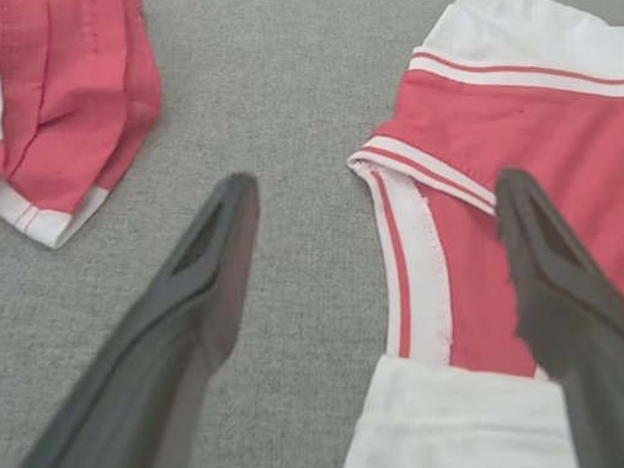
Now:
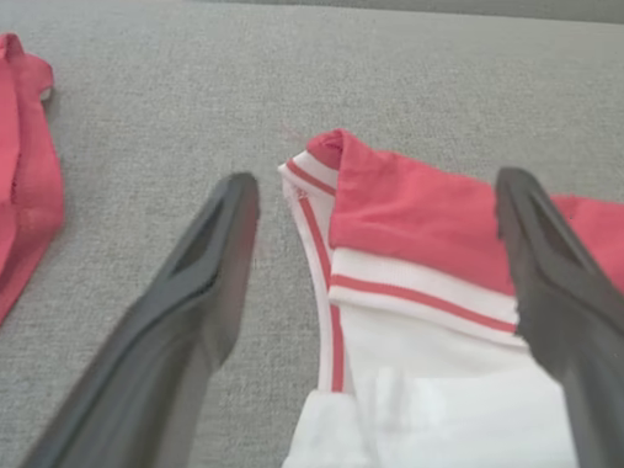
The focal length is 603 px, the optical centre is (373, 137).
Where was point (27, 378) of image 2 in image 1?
[136, 231]
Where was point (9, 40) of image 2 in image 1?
out of view
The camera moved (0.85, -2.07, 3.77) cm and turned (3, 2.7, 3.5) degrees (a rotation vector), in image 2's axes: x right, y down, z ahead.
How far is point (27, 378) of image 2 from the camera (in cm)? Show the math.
In image 1: (136, 231)
Lens distortion: small
Corrected for the turn = (136, 231) rotated by (-3, -2.7, -3.5) degrees = (107, 282)
Parallax in y = 282 - 378 = -96 px
Pixels from centre = 282 - 137 = 145 px
Depth = (focal length * move down - pixels from centre * move ahead) / parallax = (603 * (-2.07) - 145 * 3.77) / (-96) = (-1248.21 - 546.65) / (-96) = -1794.86 / (-96) = 18.7 cm
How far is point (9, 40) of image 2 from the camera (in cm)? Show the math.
In image 1: out of view, so can't triangulate
Depth ~ 23.7 cm
